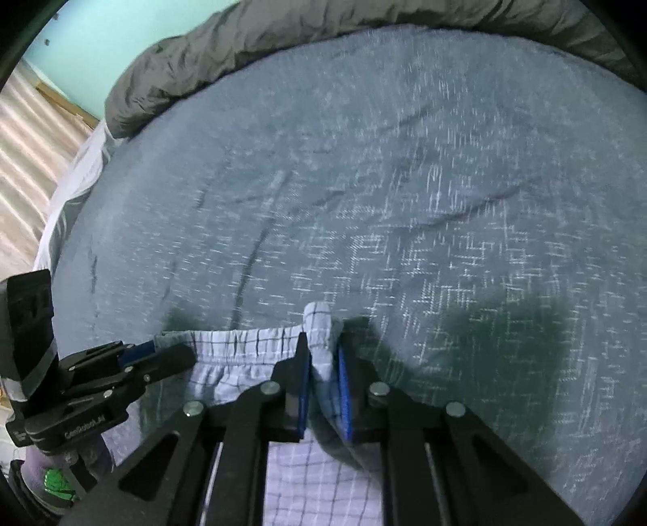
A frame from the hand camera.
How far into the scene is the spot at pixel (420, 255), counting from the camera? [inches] 5.7 inches
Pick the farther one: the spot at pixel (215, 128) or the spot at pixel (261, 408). the spot at pixel (215, 128)
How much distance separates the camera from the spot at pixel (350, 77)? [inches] 10.0 inches
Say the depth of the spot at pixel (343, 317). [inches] 5.9 inches
